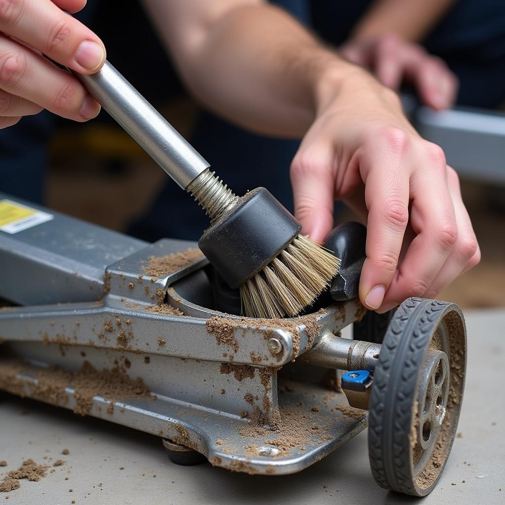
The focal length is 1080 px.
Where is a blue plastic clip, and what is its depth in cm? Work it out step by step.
Location: (356, 379)
Endpoints: (342, 382), (371, 377)
Size in the image = √((371 - 342)² + (382 - 377)²) = 29 px
True size ≈ 1.3 cm
Distance from the camera = focal length · true size / size in the image = 1080 · 1.3 / 29 = 48.4 cm
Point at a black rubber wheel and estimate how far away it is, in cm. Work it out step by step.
Location: (416, 395)
Endpoints: (401, 491), (432, 301)
Size in the image = √((432 - 401)² + (491 - 301)²) = 193 px
True size ≈ 8.0 cm
Distance from the camera = focal length · true size / size in the image = 1080 · 8.0 / 193 = 44.8 cm
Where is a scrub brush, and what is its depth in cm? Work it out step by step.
Location: (234, 219)
Endpoints: (95, 74), (311, 302)
Size in the image = √((311 - 95)² + (302 - 74)²) = 314 px
True size ≈ 14.3 cm
Distance from the camera = focal length · true size / size in the image = 1080 · 14.3 / 314 = 49.2 cm
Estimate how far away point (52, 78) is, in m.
0.484
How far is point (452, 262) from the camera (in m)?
0.515
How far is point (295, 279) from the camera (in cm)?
48.8
